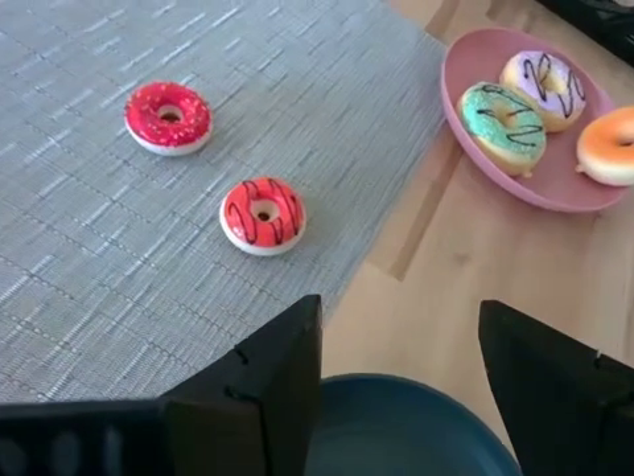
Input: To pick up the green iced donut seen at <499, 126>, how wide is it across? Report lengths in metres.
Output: ~0.082 m
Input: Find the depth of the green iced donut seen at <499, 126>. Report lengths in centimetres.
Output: ~35.1 cm
